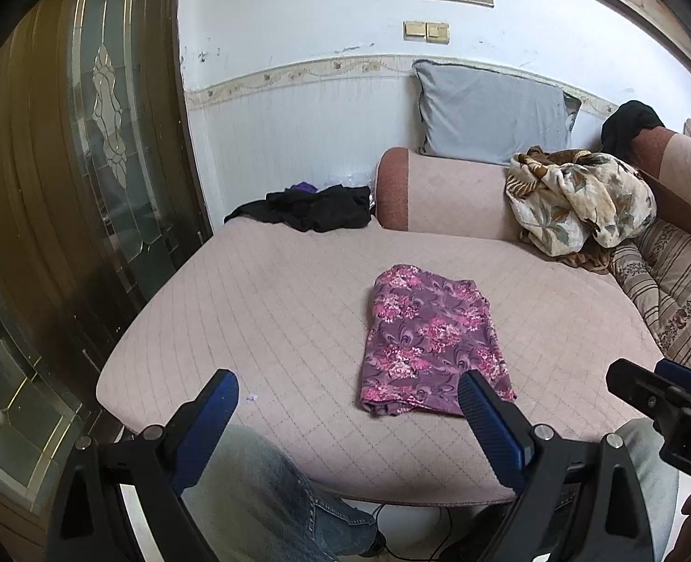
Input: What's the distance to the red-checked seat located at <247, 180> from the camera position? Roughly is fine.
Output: Not found.
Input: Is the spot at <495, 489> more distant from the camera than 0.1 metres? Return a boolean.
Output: True
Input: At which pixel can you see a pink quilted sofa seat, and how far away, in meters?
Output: <267, 314>, 0.55 metres
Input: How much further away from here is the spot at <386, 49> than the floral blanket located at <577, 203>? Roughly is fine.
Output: ~0.23 metres.
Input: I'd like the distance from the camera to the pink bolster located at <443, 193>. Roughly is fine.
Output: ~0.82 metres.
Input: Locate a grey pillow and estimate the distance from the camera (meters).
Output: <489, 110>, 0.76 metres
